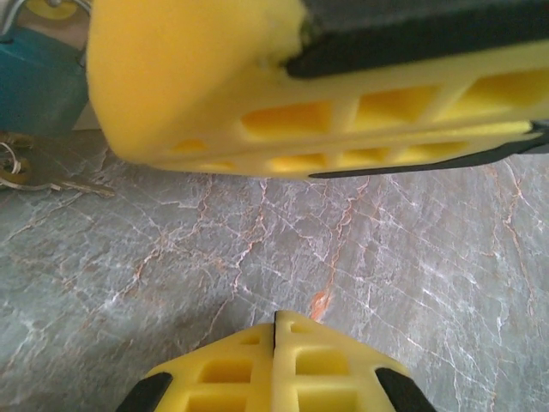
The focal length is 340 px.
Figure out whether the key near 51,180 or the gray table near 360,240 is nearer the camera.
It's the key.
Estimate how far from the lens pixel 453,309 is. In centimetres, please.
I'd estimate 14.9 centimetres.
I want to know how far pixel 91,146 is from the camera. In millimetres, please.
Close to 112 millimetres.
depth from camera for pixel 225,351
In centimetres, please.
7.3 centimetres, roughly.
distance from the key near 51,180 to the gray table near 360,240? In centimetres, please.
approx 11.6 centimetres
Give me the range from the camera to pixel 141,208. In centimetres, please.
About 10.9 centimetres.
